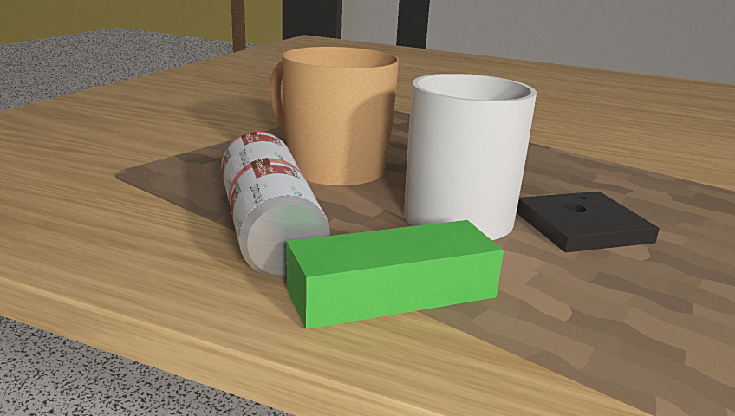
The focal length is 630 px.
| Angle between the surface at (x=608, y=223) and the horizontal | 0° |
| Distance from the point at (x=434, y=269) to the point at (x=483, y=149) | 4.0 inches |
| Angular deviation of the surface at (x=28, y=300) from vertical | 0° |
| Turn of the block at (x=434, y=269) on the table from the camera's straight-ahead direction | 68° |
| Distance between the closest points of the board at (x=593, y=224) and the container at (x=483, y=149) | 0.3 inches |
